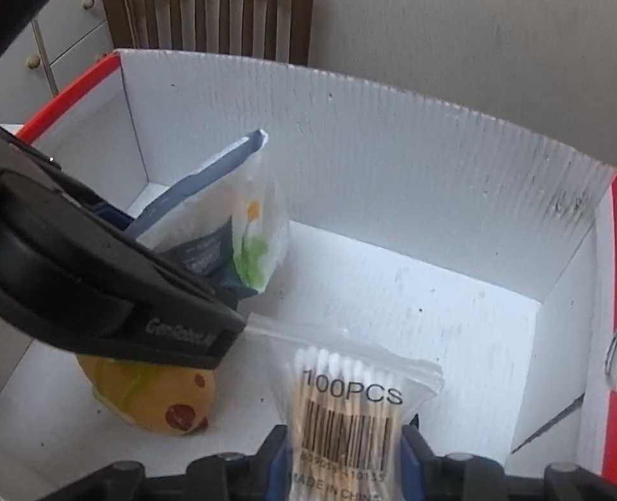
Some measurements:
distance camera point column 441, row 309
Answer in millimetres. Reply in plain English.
264 millimeters or so.
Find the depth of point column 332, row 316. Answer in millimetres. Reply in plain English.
Roughly 261 millimeters from the viewpoint.
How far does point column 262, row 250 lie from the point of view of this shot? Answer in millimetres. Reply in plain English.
About 215 millimeters.
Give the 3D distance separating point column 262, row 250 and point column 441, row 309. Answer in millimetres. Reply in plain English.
It's about 114 millimeters.
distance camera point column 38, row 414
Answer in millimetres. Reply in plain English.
The camera is 220 millimeters from point column 38, row 414.
